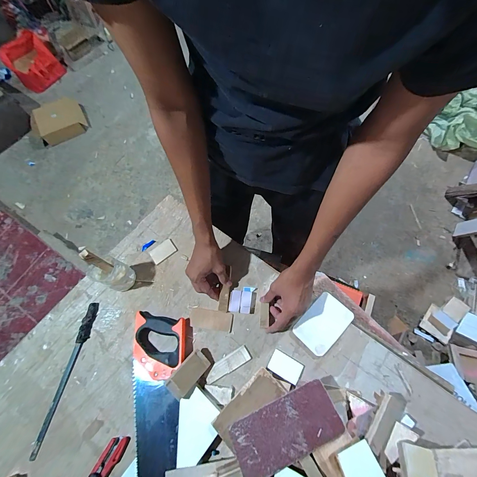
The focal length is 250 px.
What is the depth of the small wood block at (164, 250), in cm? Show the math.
Endpoints: (152, 259), (174, 243)
True span ~ 7.2 cm
Span in the image = sqrt((174 - 152)**2 + (259 - 243)**2) = 27 px
Distance = focal length * true span / span in the image = 250 * 7.2 / 27 = 66.7 cm
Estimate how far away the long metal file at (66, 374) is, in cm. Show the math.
Endpoints: (96, 302), (34, 459)
True span ~ 38.0 cm
Span in the image = sqrt((96 - 34)**2 + (459 - 302)**2) = 169 px
Distance = focal length * true span / span in the image = 250 * 38.0 / 169 = 56.2 cm
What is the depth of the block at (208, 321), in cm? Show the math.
Endpoints: (189, 316), (232, 323)
True span ~ 10.1 cm
Span in the image = sqrt((232 - 189)**2 + (323 - 316)**2) = 44 px
Distance = focal length * true span / span in the image = 250 * 10.1 / 44 = 57.4 cm
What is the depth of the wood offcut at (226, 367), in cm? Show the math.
Endpoints: (206, 379), (249, 352)
True span ~ 10.9 cm
Span in the image = sqrt((249 - 206)**2 + (379 - 352)**2) = 51 px
Distance = focal length * true span / span in the image = 250 * 10.9 / 51 = 53.4 cm
